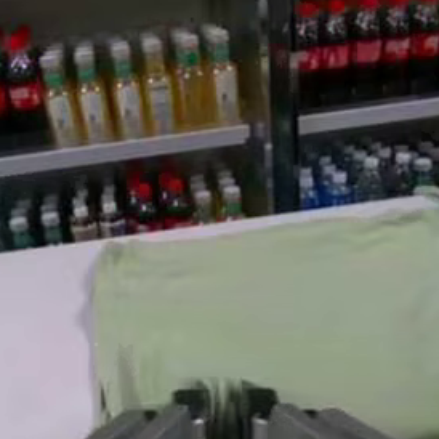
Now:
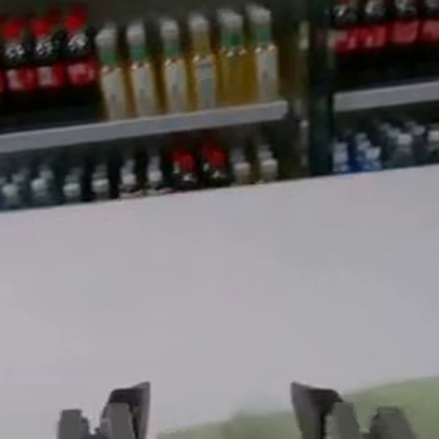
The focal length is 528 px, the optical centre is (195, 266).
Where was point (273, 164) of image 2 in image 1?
[235, 191]
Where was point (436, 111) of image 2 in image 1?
[401, 132]
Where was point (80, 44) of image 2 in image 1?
[23, 66]
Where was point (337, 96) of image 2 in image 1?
[301, 119]
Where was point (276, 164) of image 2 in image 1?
[239, 191]
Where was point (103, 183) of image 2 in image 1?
[53, 216]
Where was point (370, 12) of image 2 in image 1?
[332, 30]
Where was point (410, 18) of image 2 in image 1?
[373, 37]
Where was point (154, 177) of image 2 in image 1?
[109, 208]
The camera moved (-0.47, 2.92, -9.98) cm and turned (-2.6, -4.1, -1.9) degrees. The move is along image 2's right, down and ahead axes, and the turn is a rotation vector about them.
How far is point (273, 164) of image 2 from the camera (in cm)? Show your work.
Match in image 1: (235, 191)
Lens distortion: small
With the camera's turn undone = (235, 191) rotated by (2.6, 4.1, 1.9) degrees = (277, 168)
Disparity in x = 277 - 273 = 4 px, too small to triangulate
Estimated depth ≈ 133.4 cm
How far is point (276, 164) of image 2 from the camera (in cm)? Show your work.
Match in image 1: (239, 191)
Lens distortion: small
With the camera's turn undone = (239, 191) rotated by (2.6, 4.1, 1.9) degrees = (281, 168)
Disparity in x = 281 - 276 = 5 px, too small to triangulate
Estimated depth ≈ 140.0 cm
